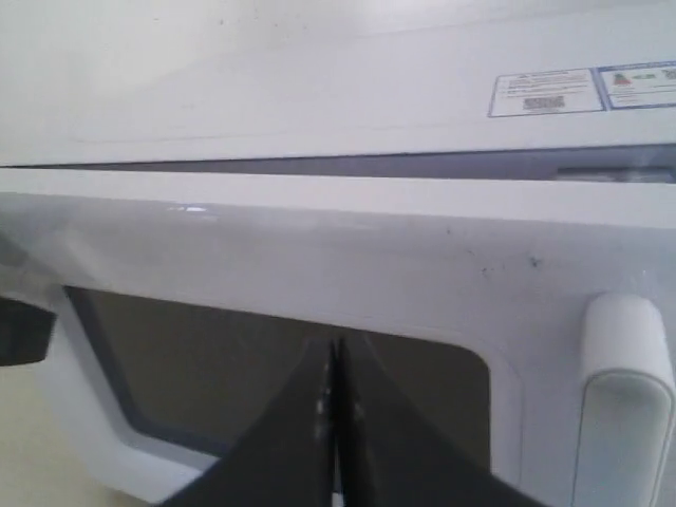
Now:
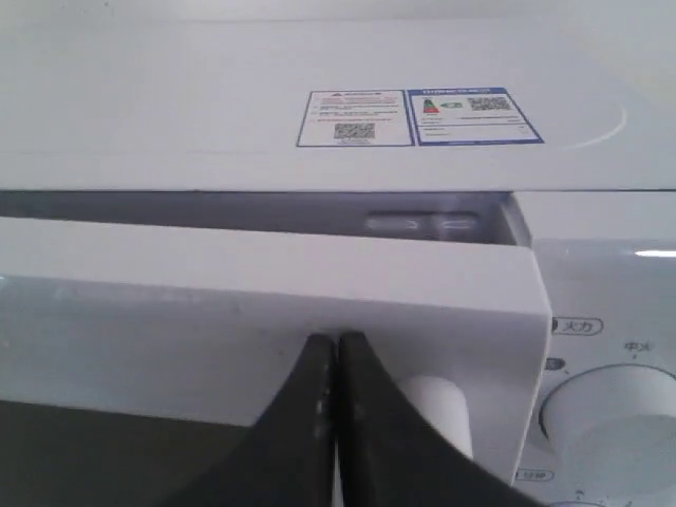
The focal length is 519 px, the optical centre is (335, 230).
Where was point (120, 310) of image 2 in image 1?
[361, 227]
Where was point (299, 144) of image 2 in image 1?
[490, 115]
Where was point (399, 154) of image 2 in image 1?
[590, 118]
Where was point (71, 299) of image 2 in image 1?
[325, 219]
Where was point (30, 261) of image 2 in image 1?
[295, 193]
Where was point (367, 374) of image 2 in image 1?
on the gripper
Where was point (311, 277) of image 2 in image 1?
[515, 201]
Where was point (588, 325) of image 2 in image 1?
out of view
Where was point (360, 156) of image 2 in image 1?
[551, 121]
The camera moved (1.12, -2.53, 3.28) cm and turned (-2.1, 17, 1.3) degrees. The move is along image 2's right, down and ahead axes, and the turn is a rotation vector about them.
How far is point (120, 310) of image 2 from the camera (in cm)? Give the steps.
In image 1: (361, 227)
Lens distortion: small
Corrected for the turn = (361, 227) rotated by (2.1, -17, -1.3) degrees = (204, 209)
Shift in y = 209 - 310 = -101 px
Pixels from centre = 209 - 230 = -21 px
Depth = (focal length × move down - pixels from centre × move ahead) / shift = (519 × (-2.53) - (-21) × 3.28) / (-101) = (-1313.07 - (-68.88)) / (-101) = -1244.19 / (-101) = 12.3 cm
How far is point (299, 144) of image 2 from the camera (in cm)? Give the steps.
In image 1: (490, 115)
Lens distortion: small
Corrected for the turn = (490, 115) rotated by (2.1, -17, -1.3) degrees = (330, 98)
Shift in y = 98 - 144 = -46 px
Pixels from centre = 98 - 230 = -132 px
Depth = (focal length × move down - pixels from centre × move ahead) / shift = (519 × (-2.53) - (-132) × 3.28) / (-46) = (-1313.07 - (-432.96)) / (-46) = -880.11 / (-46) = 19.1 cm
